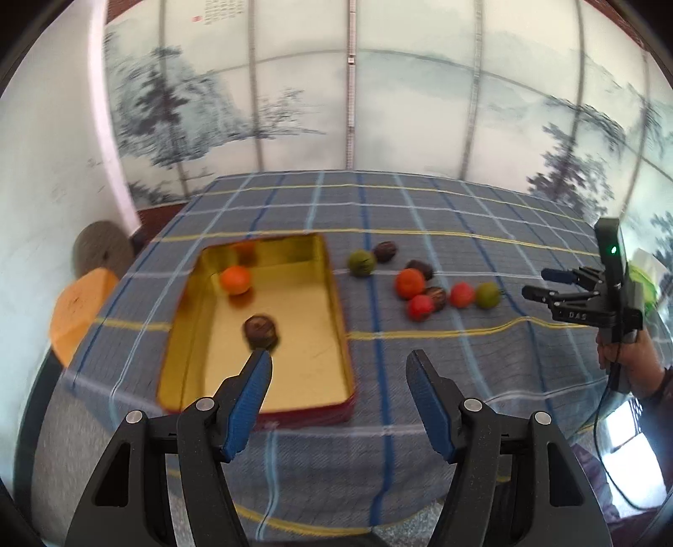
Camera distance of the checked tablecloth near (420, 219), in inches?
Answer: 19.0 in
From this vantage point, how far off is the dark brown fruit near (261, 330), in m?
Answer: 0.260 m
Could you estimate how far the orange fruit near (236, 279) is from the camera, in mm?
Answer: 310 mm
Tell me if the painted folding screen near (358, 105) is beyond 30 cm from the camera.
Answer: yes
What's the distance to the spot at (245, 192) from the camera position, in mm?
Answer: 586 mm
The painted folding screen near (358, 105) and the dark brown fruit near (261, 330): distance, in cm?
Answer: 92.7 cm
